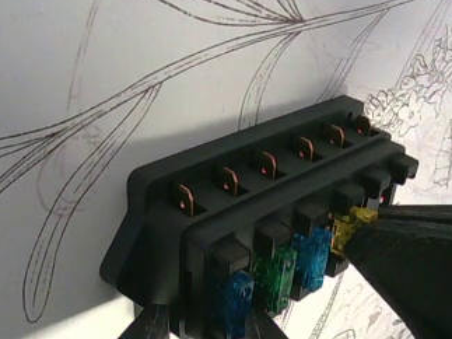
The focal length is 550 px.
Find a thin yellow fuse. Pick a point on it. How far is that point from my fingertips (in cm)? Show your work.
Where the fingertips would meet: pixel (189, 317), depth ≈ 15.0 cm
Thin yellow fuse: pixel (349, 222), depth ≈ 15.8 cm
Ahead = object depth − fingertip depth = 15.8 − 15.0 = 0.8 cm
Right of the fingertips ≈ 4.6 cm
Down from the fingertips ≈ -2.6 cm
Distance = √(ahead² + right² + down²) = √(0.8² + 4.6² + (-2.6)²) = 5.3 cm
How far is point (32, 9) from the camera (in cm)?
10.3
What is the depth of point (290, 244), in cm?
14.5
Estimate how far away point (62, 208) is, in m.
0.128
